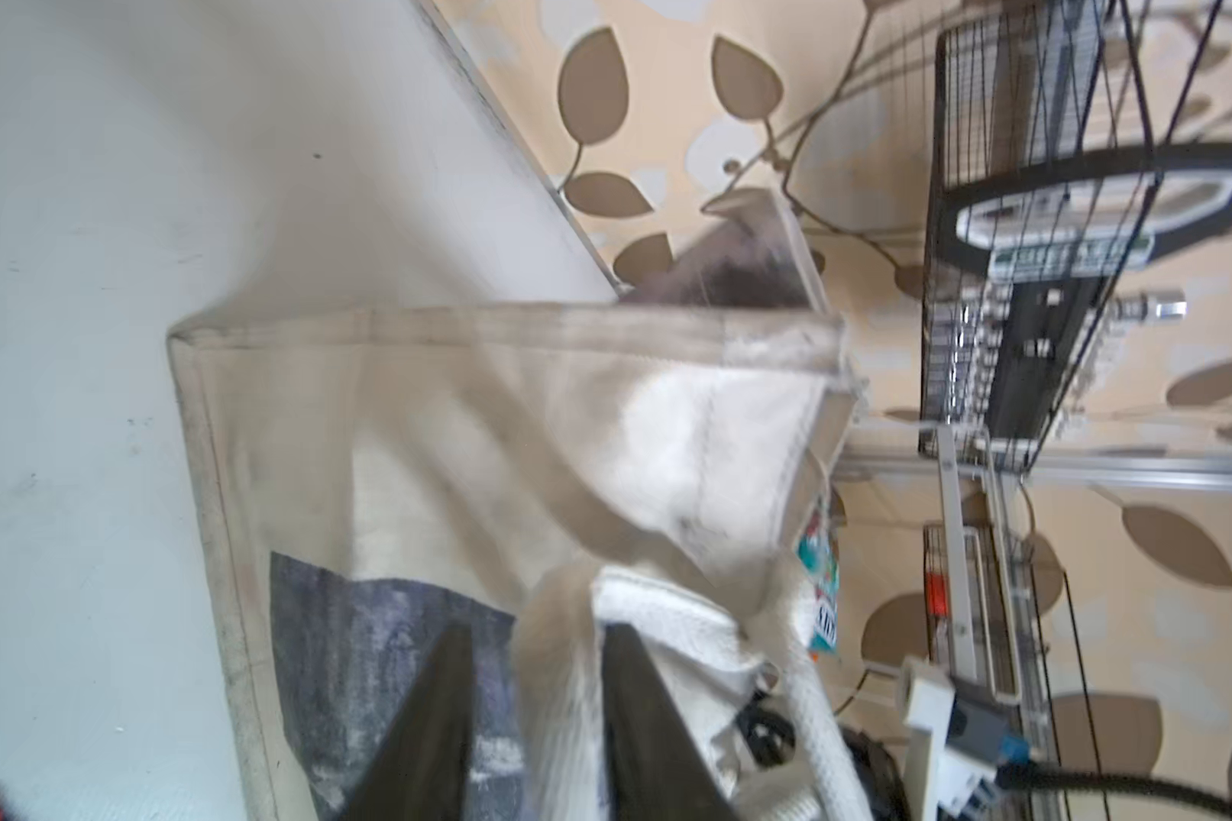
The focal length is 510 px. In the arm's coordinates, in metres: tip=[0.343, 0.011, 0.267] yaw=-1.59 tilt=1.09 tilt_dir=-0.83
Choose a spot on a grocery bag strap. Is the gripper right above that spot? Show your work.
Grocery bag strap: at (561, 705)
Spot straight below the gripper: (95, 548)
Gap right in the picture ≈ -0.008 m, after correcting for the viewing angle (in raw pixels, the point is right of the landing spot)
Gap up in the picture ≈ -0.002 m
Picture right, in the arm's axes = (cos(yaw), sin(yaw)) = (cos(-1.59), sin(-1.59)) = (-0.019, -1.000)
Picture up, in the arm's axes = (-sin(yaw), cos(yaw)) = (1.000, -0.019)
Move = gap right * picture right + gap up * picture up = -0.008 * (-0.019, -1.000) + (-0.002) * (1.000, -0.019) = (-0.002, 0.008) m
New position = tip + move = (0.343, 0.011) + (-0.002, 0.008) = (0.341, 0.019) m
Length of the move = sqrt((-0.002)^2 + 0.008^2) = 0.008 m
Lined up (within 0.02 m)? 0.008 < 0.02, so yes
